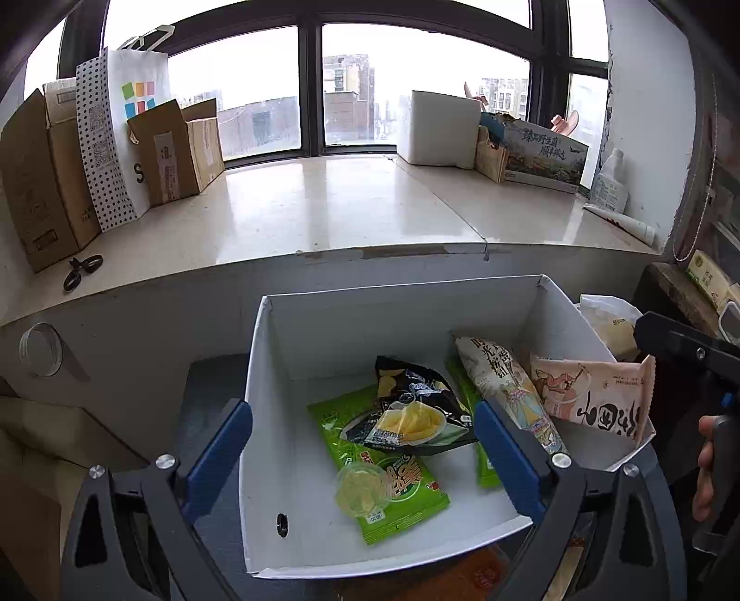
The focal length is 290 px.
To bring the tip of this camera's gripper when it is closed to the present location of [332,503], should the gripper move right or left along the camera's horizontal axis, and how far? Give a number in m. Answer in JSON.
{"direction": "left", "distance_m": 0.028}

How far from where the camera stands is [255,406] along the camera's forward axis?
16.5cm

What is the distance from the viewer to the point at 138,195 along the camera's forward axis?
392mm

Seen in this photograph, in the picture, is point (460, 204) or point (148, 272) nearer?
point (148, 272)

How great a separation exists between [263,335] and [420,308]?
0.464ft

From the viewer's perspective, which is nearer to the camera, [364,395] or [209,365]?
[364,395]

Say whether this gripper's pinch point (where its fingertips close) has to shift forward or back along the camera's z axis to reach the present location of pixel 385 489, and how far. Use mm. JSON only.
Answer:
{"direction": "forward", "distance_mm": 68}

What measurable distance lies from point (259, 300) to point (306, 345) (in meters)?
0.072

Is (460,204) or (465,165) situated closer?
(460,204)

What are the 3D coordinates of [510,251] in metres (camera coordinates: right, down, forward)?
(0.172, -0.082, 0.298)

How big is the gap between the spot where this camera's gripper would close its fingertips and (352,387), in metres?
0.170

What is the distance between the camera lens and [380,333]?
272mm

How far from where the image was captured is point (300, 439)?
252mm

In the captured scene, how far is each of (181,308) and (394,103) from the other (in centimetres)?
74.0

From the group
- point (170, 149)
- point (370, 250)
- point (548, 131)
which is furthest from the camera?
point (548, 131)

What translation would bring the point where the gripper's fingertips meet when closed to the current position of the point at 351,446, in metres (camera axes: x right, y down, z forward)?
(-0.011, 0.076, 0.103)

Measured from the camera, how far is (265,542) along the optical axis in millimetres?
116

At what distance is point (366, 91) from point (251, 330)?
2.281 ft

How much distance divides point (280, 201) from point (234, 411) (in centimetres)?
35.8

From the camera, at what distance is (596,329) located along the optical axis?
252 millimetres

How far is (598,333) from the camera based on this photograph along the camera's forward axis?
24.9cm

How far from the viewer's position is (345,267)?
0.280 m

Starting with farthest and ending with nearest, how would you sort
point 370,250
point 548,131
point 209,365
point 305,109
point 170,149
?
1. point 305,109
2. point 548,131
3. point 170,149
4. point 209,365
5. point 370,250

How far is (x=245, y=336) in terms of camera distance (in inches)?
12.42

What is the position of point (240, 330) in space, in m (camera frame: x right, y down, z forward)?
(-0.143, 0.011, 0.307)

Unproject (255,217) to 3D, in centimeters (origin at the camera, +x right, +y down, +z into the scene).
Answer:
(-14.2, -13.4, 33.6)

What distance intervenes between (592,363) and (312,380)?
0.900 feet
